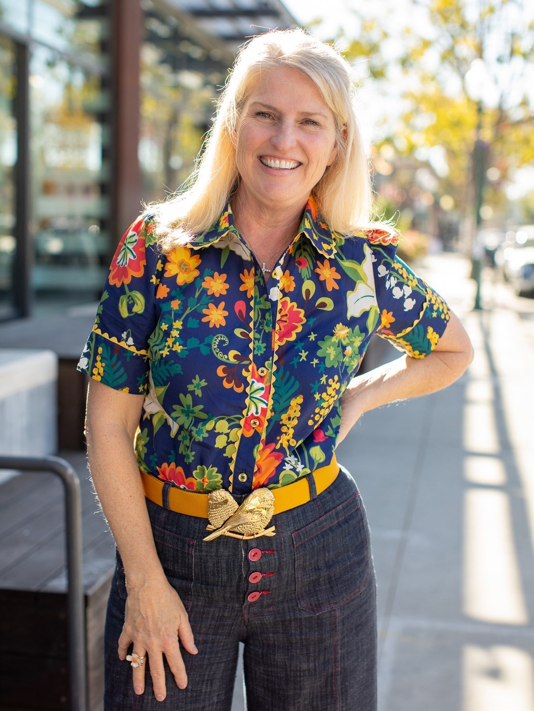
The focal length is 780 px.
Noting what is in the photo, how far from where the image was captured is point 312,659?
1.68m

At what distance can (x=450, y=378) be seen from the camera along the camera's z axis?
6.92ft

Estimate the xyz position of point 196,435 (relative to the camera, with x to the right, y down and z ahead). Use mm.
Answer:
(-144, 164, 1610)

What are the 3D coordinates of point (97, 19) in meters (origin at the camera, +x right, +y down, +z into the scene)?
(-1.89, -3.77, 8.79)

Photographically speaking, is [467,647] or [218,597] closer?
[218,597]

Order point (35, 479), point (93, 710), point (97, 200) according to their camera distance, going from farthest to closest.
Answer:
point (97, 200) → point (35, 479) → point (93, 710)

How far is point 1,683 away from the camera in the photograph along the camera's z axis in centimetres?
284

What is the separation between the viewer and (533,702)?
315 cm

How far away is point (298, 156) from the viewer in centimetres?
168

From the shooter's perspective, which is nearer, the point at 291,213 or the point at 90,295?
the point at 291,213

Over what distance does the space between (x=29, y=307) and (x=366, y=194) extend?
6473 millimetres

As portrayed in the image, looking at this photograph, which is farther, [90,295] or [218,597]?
[90,295]

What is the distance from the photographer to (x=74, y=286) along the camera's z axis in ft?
30.5

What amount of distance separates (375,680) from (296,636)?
0.28 meters

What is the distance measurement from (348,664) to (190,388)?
0.70m

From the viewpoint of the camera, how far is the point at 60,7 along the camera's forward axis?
328 inches

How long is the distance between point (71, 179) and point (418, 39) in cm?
1217

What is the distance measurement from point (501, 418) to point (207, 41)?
8.46 m

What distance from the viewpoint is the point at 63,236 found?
8969mm

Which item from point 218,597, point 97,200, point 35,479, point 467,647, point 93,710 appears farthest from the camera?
point 97,200

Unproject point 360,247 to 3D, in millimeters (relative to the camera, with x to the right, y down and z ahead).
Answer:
(215, -246, 1793)

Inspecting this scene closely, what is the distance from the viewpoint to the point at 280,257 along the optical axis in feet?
5.54

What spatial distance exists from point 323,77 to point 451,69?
1877 cm
